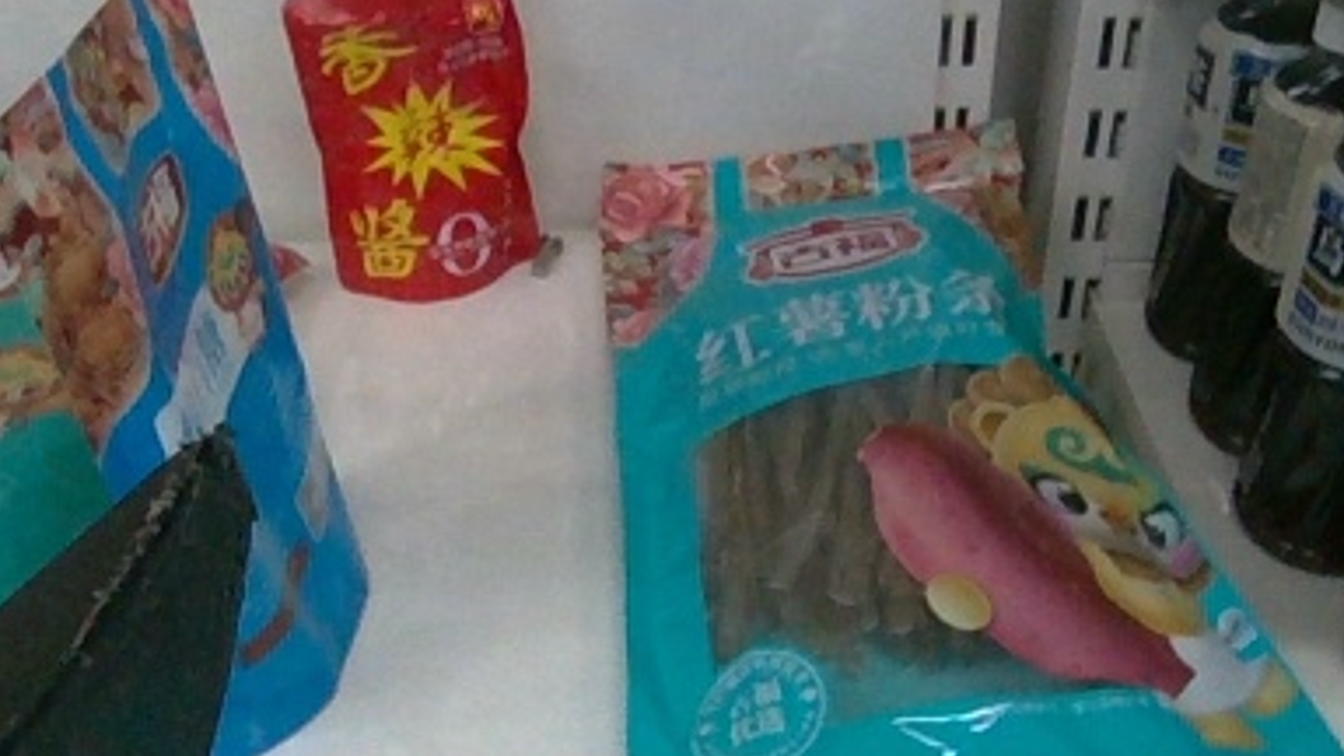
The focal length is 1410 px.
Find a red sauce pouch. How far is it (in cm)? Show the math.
Position in the image: (418, 152)
Edges: (314, 132), (529, 85)
Size in pixels = √((529 - 314)² + (132 - 85)²) = 220 px
Real size ≈ 9.6 cm
Depth = focal length · real size / size in pixels = 1410 · 9.6 / 220 = 61.5 cm
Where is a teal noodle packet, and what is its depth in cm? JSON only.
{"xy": [939, 607], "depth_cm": 42.4}
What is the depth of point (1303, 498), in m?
0.555
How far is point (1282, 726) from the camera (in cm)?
40.2
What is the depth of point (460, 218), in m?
0.640
